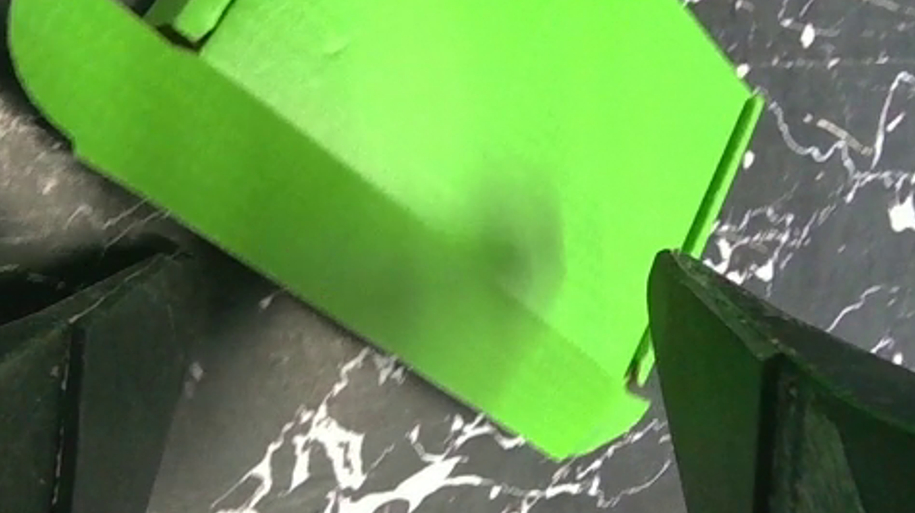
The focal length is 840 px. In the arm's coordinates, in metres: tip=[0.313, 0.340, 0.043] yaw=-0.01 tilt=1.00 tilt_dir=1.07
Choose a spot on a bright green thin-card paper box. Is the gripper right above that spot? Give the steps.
Bright green thin-card paper box: at (439, 120)
Going straight down, the gripper lands at: (396, 263)
Offset right in the image ≈ 0.007 m
Offset up in the image ≈ 0.026 m
Image right, in the arm's axes = (cos(yaw), sin(yaw)) = (cos(-0.01), sin(-0.01)) = (1.000, -0.010)
Image up, in the arm's axes = (-sin(yaw), cos(yaw)) = (0.010, 1.000)
Move = offset right × image right + offset up × image up = 0.007 × (1.000, -0.010) + 0.026 × (0.010, 1.000) = (0.007, 0.026) m
New position = tip + move = (0.313, 0.340) + (0.007, 0.026) = (0.320, 0.366) m
Distance to move = √(0.007² + 0.026²) = 0.027 m
Lined up (within 0.02 m)? 0.027 ≥ 0.02, so no
